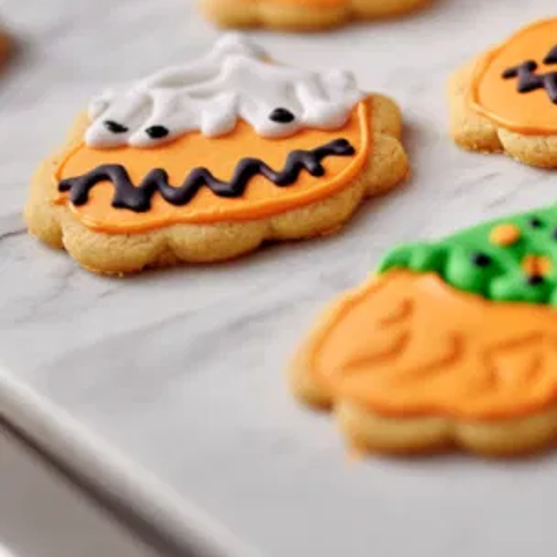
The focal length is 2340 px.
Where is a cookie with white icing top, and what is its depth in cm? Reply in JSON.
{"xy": [213, 163], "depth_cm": 47.1}
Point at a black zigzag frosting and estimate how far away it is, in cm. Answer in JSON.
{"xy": [200, 178], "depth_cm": 46.7}
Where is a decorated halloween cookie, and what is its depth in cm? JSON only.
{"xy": [499, 330], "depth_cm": 41.9}
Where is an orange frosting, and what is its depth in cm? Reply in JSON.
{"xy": [480, 341], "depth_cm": 41.7}
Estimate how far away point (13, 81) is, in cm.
52.3
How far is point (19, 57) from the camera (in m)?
0.53
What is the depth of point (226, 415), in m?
0.42
